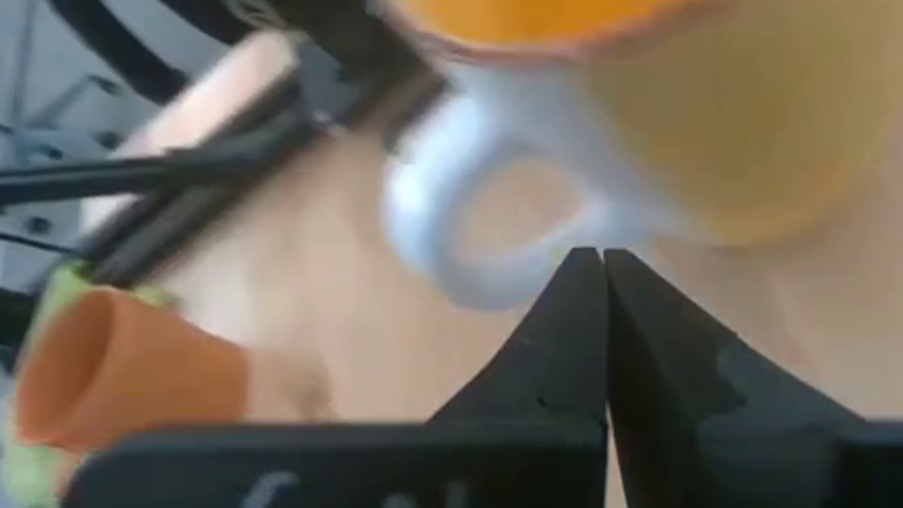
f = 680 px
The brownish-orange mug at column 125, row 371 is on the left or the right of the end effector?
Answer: left
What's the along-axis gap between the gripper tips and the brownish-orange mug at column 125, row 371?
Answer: approximately 210mm
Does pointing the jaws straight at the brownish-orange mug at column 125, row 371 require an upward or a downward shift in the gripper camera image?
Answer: down
